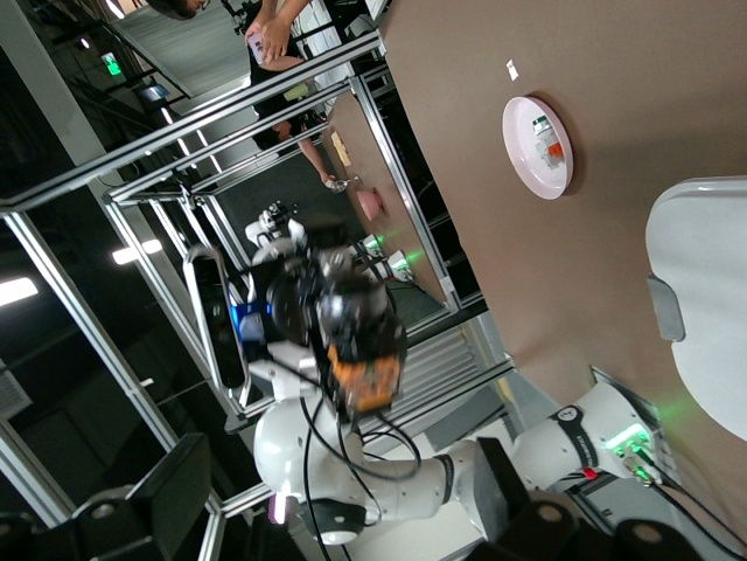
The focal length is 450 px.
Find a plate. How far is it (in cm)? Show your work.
Pixel: (531, 145)
Edge pixels: (515, 98), (562, 193)
Size in pixels = √((562 - 515)² + (193 - 98)²) = 106 px
Real size ≈ 17.8 cm
Distance = focal length · real size / size in pixels = 450 · 17.8 / 106 = 75.6 cm
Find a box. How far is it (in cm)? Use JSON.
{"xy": [700, 292], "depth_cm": 36.3}
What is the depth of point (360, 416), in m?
0.327
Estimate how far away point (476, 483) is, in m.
0.142
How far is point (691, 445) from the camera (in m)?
0.768
